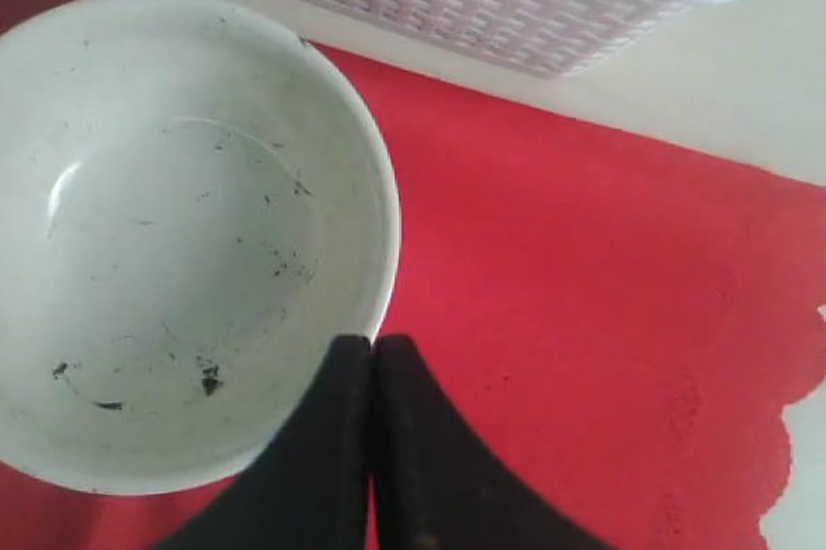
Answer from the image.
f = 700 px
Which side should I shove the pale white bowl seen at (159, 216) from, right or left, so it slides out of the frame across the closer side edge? right
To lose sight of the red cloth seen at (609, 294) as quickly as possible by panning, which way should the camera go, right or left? left
